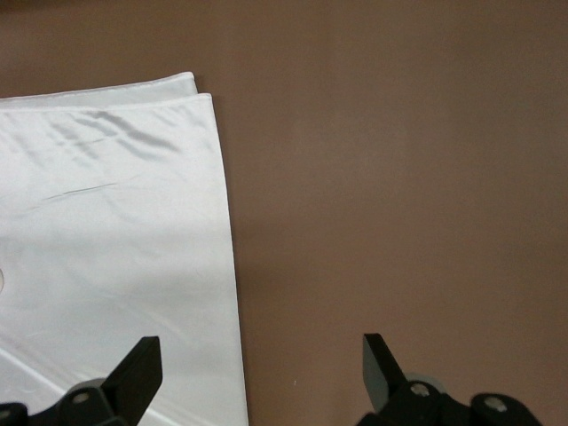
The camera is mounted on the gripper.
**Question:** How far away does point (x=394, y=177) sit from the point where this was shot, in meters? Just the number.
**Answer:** 0.597

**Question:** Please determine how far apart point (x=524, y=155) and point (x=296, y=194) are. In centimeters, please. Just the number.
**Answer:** 40.2

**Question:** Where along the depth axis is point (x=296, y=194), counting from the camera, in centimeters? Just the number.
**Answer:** 60.0

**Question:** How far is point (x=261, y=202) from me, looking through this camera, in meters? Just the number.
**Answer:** 0.602

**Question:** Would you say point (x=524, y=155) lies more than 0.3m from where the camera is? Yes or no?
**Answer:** Yes.

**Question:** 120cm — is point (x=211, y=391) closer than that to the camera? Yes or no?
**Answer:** Yes.

